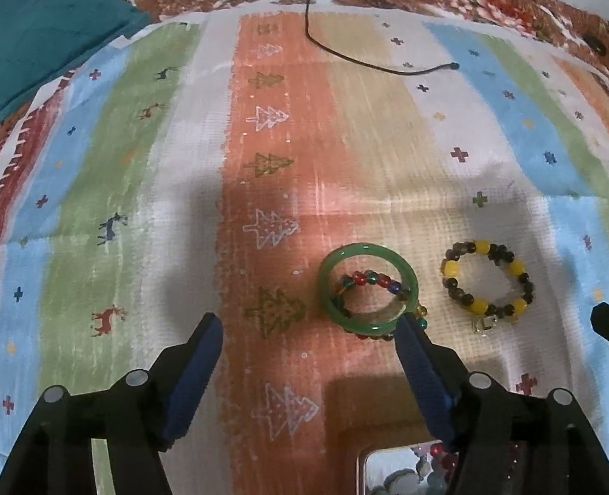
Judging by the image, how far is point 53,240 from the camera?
237 mm

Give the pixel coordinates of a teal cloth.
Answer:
(46, 40)

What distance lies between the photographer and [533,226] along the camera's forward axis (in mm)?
243

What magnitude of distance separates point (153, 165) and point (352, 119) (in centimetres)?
20.7

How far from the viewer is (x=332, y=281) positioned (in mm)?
225

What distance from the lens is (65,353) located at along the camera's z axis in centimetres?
19.3

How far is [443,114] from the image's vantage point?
1.007ft

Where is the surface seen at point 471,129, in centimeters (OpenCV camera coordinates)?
(18.9, -13.4, 29.8)

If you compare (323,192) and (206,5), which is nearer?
(323,192)

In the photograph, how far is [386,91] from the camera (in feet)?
1.06

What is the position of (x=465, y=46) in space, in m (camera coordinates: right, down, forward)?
(0.271, -0.338, 0.391)

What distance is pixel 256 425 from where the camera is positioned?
0.18 meters

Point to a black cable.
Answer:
(353,60)

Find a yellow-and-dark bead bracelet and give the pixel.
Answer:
(482, 247)

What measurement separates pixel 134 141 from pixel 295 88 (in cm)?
18.9

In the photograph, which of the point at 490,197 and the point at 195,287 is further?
the point at 490,197

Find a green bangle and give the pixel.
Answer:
(366, 253)

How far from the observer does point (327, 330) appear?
0.688 feet

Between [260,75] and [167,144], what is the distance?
5.56 inches

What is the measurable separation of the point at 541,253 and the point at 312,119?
26.5 cm

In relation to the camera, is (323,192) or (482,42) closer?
(323,192)
